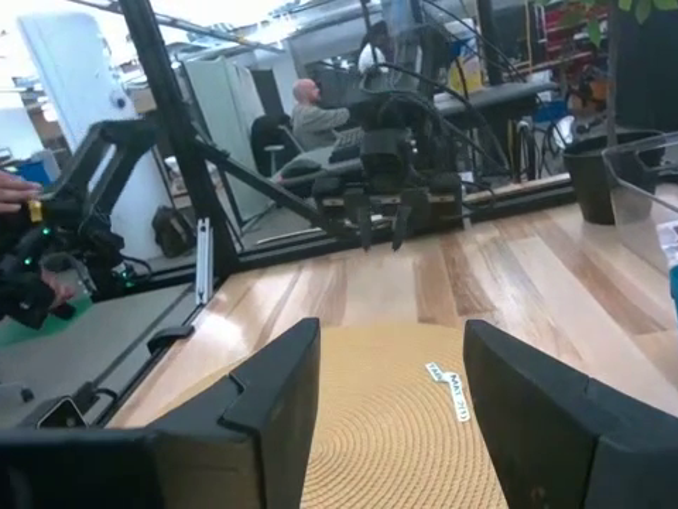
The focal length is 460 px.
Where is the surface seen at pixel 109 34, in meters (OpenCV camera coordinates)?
(-2.106, -2.017, 4.267)

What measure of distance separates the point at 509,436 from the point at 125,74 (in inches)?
199.16

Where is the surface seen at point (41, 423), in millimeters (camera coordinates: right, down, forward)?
(-254, 144, 396)

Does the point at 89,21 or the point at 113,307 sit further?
the point at 89,21

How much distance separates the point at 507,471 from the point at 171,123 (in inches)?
29.41

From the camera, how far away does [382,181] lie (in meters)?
0.564

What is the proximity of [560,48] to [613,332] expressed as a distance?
125.23 inches

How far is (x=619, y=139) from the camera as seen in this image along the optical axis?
2.066 ft

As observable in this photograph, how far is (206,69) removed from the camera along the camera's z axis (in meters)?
4.088

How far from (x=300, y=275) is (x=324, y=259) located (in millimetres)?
63

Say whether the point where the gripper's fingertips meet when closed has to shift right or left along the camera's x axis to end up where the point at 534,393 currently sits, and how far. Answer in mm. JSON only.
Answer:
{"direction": "right", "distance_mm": 18}

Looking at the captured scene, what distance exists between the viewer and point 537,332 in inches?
16.34

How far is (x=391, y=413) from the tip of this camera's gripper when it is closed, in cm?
27.7

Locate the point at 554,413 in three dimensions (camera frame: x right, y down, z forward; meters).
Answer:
(0.032, 0.024, 0.068)

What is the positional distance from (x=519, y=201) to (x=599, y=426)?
28.32 inches

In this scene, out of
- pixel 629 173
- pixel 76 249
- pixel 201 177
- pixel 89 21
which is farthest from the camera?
pixel 89 21

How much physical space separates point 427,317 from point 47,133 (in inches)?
189.65

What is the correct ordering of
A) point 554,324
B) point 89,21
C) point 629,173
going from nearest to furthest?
1. point 554,324
2. point 629,173
3. point 89,21

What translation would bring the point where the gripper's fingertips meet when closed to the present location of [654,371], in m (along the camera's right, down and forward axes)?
(0.220, 0.067, 0.222)

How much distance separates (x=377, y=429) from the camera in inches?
13.76

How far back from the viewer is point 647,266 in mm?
473

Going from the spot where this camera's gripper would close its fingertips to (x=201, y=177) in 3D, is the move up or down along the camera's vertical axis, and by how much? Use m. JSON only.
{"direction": "up", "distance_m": 0.145}

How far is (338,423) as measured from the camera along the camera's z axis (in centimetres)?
36.8

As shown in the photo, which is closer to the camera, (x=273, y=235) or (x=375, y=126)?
(x=375, y=126)

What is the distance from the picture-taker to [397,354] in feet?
1.444

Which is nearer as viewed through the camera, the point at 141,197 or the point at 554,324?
the point at 554,324

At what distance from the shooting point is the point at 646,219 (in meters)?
0.528
